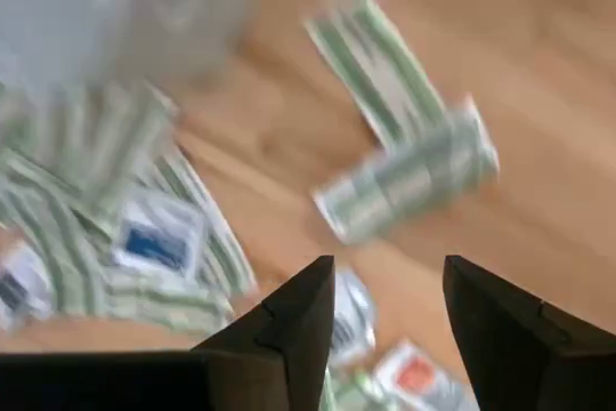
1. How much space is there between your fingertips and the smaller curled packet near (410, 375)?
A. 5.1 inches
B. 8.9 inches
A
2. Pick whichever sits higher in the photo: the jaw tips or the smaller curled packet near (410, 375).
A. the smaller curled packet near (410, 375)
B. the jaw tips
B
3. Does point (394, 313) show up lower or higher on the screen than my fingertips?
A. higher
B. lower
B
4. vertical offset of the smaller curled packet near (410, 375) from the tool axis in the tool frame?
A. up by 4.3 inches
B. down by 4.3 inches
B
